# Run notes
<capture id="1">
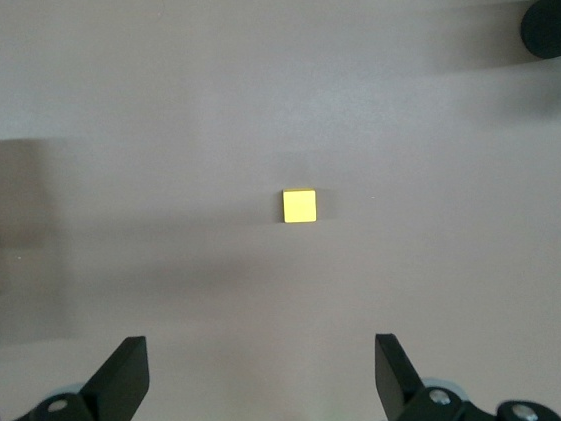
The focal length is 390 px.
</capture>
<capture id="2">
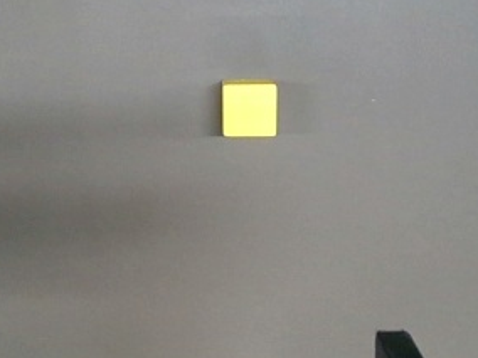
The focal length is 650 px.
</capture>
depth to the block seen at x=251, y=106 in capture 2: 61.8 centimeters.
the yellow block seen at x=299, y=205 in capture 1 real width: 5.6 centimeters.
